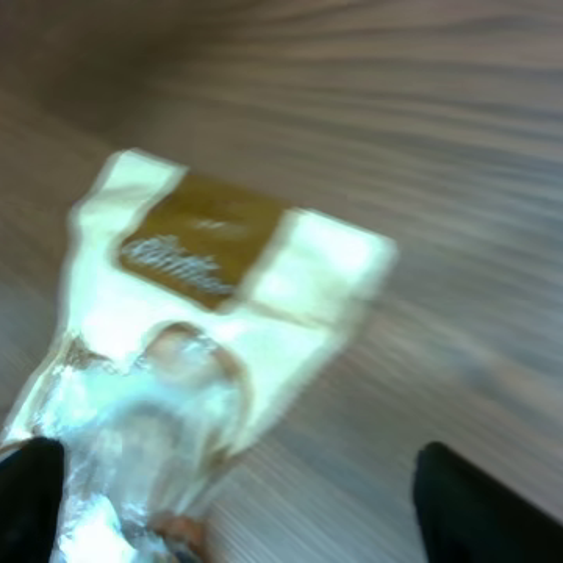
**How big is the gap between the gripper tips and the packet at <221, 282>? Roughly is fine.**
Distance is 5 in.

